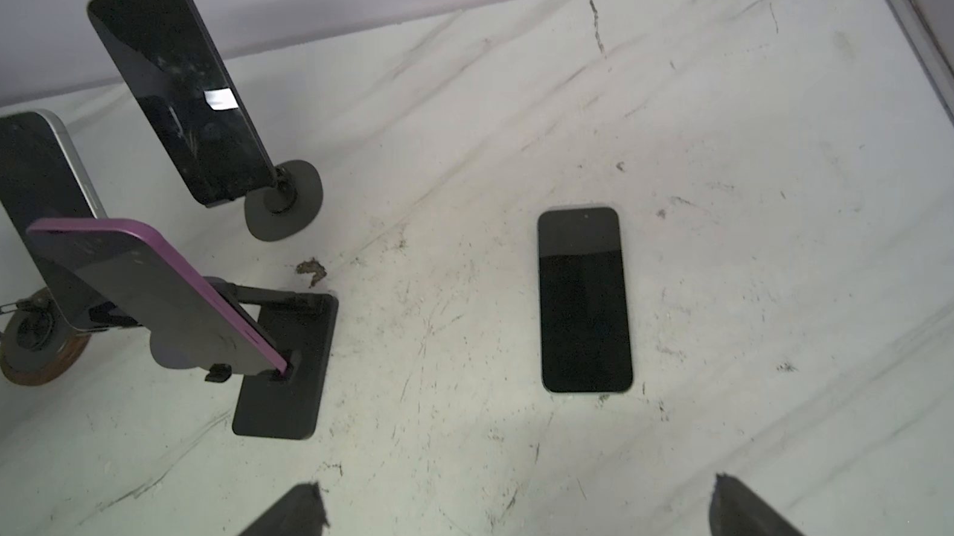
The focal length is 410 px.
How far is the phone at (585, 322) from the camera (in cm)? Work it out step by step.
Actual size ≈ 14.3 cm
Opposite edges: (581, 208), (588, 391)
Size in pixels = √((588 - 581)² + (391 - 208)²) = 183 px
Distance from the camera = focal length × actual size / size in pixels = 410 × 14.3 / 183 = 32.0 cm
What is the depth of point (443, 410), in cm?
32.7
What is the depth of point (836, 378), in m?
0.299
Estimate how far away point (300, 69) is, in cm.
46.6
